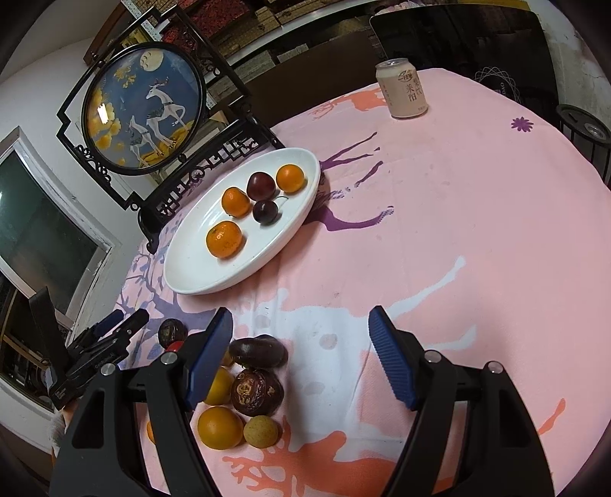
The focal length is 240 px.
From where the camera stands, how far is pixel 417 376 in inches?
2.64

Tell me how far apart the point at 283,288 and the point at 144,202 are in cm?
47.3

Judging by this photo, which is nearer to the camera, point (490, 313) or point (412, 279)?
point (490, 313)

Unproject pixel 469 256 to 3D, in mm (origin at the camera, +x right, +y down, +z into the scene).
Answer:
(120, 5, 138)

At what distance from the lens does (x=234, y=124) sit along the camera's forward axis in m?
0.435

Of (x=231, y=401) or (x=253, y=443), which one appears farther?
(x=231, y=401)

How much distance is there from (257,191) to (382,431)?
0.283 meters

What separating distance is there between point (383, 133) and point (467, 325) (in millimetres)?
276

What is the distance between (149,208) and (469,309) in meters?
0.619

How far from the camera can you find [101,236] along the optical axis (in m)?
1.012

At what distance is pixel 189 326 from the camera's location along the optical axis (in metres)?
0.247

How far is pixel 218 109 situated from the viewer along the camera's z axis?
102.1cm

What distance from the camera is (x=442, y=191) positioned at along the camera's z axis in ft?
0.601

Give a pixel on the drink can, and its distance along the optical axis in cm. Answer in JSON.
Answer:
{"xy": [402, 89], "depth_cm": 25.2}

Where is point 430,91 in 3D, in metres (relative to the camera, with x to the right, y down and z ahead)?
(0.236, -0.291, 0.310)

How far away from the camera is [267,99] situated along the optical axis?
97.2 cm

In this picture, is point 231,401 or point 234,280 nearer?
point 231,401

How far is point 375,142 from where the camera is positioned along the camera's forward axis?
283 mm
